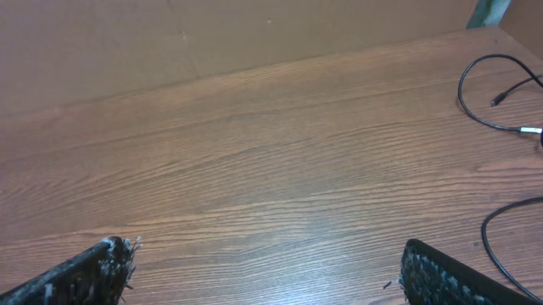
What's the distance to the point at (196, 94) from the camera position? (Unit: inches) 25.9
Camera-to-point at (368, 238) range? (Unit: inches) 15.6
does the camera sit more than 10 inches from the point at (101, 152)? yes
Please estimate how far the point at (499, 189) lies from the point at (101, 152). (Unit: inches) 28.7
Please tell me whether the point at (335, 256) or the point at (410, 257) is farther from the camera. point at (335, 256)
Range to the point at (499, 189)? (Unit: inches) 16.2
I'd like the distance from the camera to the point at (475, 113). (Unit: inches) 19.9
